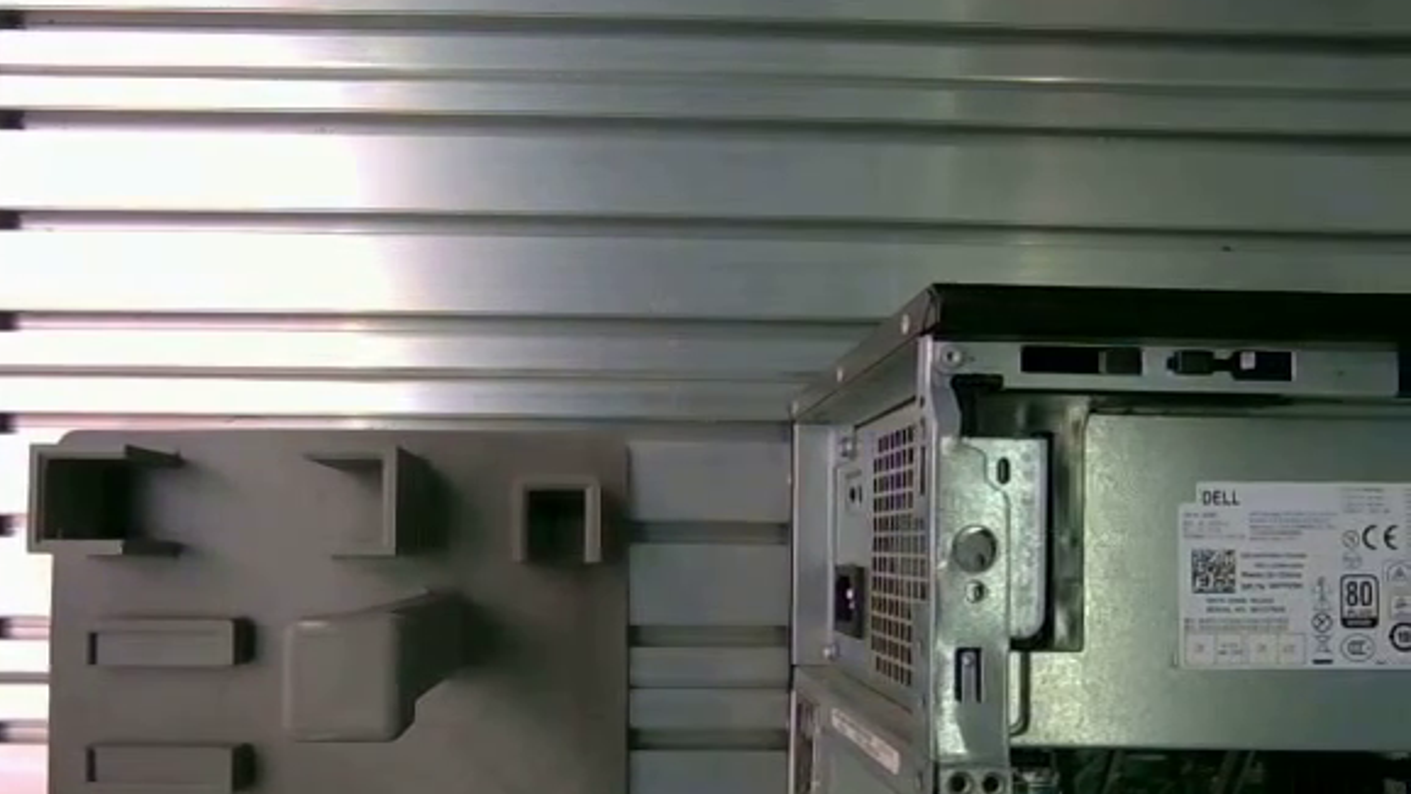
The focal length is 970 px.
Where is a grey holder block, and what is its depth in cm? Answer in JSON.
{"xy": [355, 668], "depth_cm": 22.7}
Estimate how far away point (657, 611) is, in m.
0.37
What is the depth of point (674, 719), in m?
0.37
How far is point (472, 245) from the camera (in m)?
0.38
